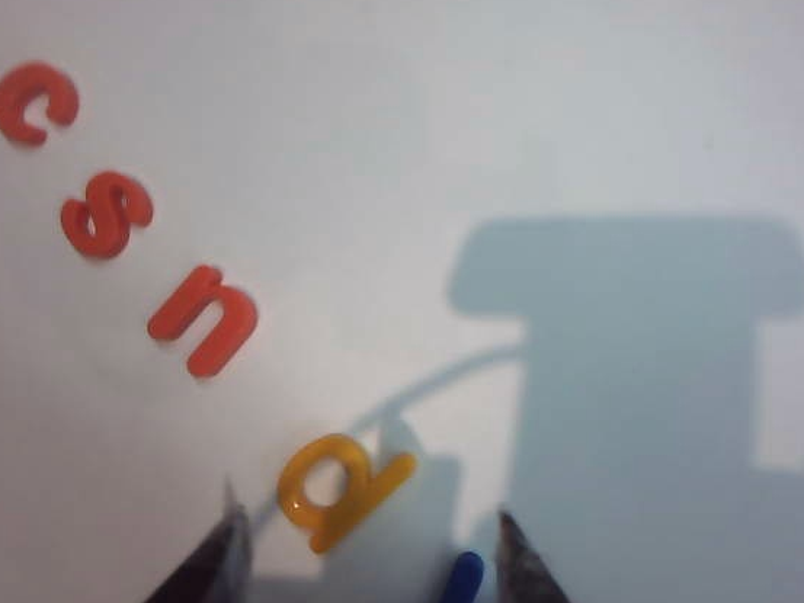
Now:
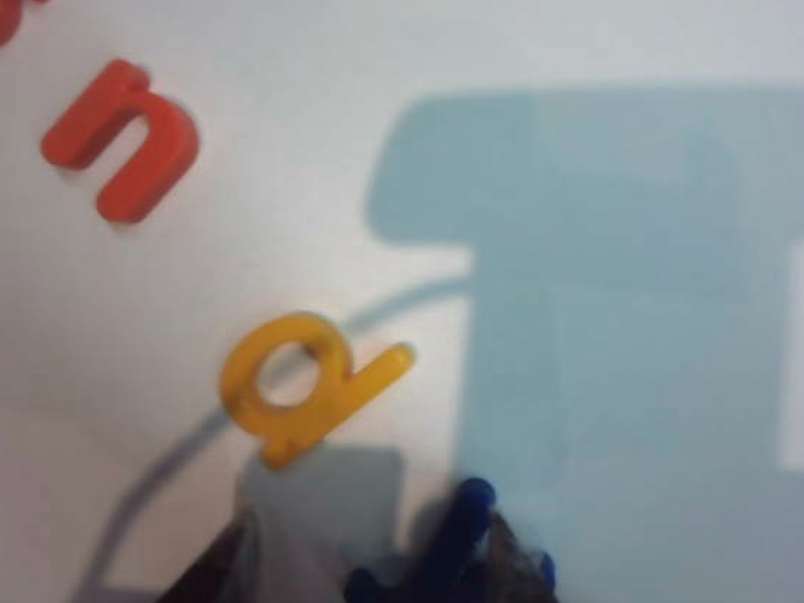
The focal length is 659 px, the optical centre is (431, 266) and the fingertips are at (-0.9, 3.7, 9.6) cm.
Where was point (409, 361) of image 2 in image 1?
[412, 467]
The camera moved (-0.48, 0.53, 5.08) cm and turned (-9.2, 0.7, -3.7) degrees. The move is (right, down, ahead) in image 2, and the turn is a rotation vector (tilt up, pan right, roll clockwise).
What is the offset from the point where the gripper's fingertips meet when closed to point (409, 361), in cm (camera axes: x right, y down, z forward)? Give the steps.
Same point in image 1: (412, 467)
Lens distortion: small
With the camera's turn undone = (412, 467) rotated by (9.2, -0.7, 3.7) degrees = (396, 354)
Disparity in x = 396 - 409 = -13 px
Pixels from centre = 396 - 431 = -35 px
Depth = (focal length × move right - pixels from centre × move ahead) / disparity = (659 × (-0.48) - (-35) × 5.08) / (-13) = (-316.32 - (-177.8)) / (-13) = -138.52 / (-13) = 10.7 cm
Right of the camera = (x - centre x) × depth / focal length = (409 - 431) × 10.7 / 659 = -0.4 cm
Down from the camera = (y - centre y) × depth / focal length = (361 - 266) × 10.7 / 659 = 1.5 cm
From the fingertips = (right, down, depth) - fingertips = (-0.4, 1.5, 10.7) - (-0.9, 3.7, 9.6) = (0.5, -2.2, 1.1) cm
Between the fingers? no
